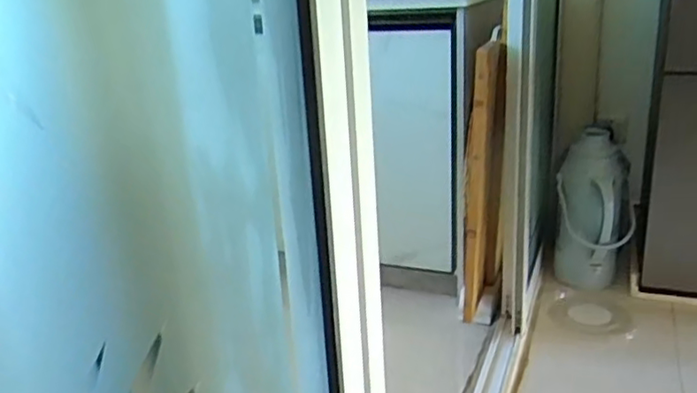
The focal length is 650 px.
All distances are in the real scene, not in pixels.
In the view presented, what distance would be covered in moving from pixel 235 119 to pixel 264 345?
12.8cm

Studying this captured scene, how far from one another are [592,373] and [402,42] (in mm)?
862

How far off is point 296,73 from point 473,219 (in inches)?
45.12

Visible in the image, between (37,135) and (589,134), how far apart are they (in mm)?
1649

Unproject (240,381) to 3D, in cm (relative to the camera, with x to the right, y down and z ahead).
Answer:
(-5.6, 9.6, 34.0)

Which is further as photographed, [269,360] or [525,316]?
[525,316]

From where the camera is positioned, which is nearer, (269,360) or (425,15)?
(269,360)

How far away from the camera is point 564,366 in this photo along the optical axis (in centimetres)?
139.9

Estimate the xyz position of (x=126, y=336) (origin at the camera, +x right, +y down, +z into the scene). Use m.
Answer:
(-0.095, 0.060, 0.281)

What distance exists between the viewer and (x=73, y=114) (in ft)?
0.82

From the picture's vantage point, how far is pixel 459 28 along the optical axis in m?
1.53

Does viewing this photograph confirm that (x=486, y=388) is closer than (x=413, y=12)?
Yes

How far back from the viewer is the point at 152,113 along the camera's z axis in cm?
26.6

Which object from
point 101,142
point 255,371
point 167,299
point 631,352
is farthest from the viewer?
point 631,352

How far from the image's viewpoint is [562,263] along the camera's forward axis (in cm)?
168.9

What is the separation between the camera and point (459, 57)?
1.58 m

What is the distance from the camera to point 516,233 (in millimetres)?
1541

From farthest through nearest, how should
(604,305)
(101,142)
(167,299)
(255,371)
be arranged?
(604,305) > (255,371) > (167,299) > (101,142)

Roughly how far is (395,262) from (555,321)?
1.361 ft

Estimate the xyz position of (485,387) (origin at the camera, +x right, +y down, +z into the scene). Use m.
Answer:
(0.273, 0.381, 1.307)

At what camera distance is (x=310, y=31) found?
36.0cm

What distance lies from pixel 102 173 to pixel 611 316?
60.56 inches

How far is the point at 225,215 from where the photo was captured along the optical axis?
1.010 ft
